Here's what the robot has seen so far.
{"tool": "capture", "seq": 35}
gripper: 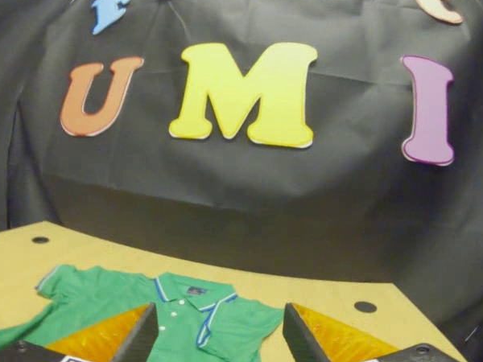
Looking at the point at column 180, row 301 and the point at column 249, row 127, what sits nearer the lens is the point at column 180, row 301.
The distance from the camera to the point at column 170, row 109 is 63.5cm.
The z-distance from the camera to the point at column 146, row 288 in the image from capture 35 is 44.9cm.
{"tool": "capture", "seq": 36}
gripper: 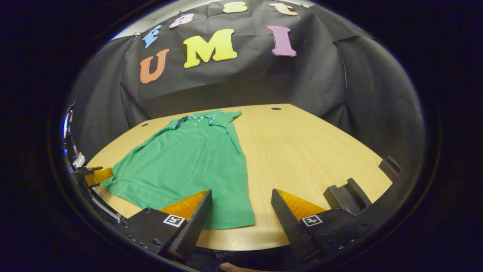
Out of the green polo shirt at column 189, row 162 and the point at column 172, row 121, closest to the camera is the green polo shirt at column 189, row 162.
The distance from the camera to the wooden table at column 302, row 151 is 26.2cm.
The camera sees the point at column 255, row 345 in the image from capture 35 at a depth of 31.5cm.
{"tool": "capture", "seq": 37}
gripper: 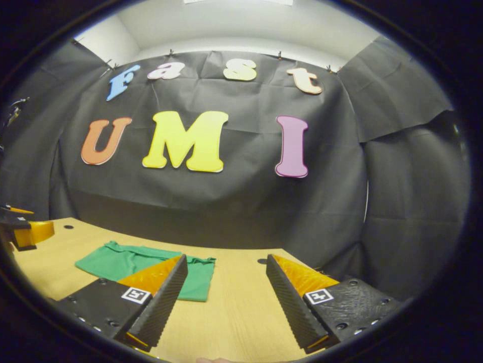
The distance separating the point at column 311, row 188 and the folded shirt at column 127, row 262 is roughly 76.4cm.
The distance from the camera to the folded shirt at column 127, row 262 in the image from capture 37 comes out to 33.1cm.
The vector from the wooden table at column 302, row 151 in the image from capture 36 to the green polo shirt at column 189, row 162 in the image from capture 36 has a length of 27.0cm.
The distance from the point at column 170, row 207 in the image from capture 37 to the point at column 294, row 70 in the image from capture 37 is 118.4cm.
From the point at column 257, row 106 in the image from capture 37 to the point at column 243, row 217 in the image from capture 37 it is 58.6cm.
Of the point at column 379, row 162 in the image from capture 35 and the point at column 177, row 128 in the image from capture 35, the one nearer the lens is the point at column 379, row 162 in the image from capture 35.
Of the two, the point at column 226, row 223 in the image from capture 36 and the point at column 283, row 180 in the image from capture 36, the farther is the point at column 283, row 180 in the image from capture 36.
